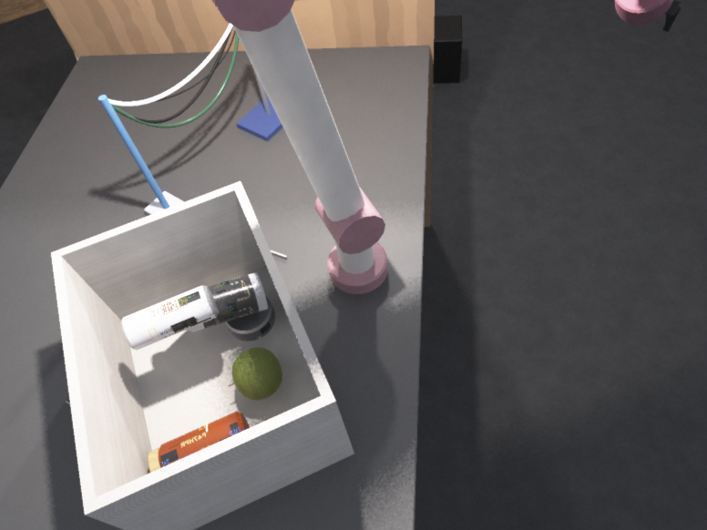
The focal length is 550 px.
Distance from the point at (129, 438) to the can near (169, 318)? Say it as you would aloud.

One hundred seventy-nine millimetres.

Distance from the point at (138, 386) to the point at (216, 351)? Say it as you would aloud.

One hundred thirty-eight millimetres.

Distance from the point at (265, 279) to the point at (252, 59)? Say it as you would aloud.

Four hundred ninety-seven millimetres.

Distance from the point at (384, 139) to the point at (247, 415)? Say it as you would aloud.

Six hundred fifty-seven millimetres.

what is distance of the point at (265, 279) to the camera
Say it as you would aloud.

One thousand twenty-two millimetres.

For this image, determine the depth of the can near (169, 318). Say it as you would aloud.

Eight hundred nine millimetres.

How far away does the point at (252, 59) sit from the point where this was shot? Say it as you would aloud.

Five hundred ninety-six millimetres.

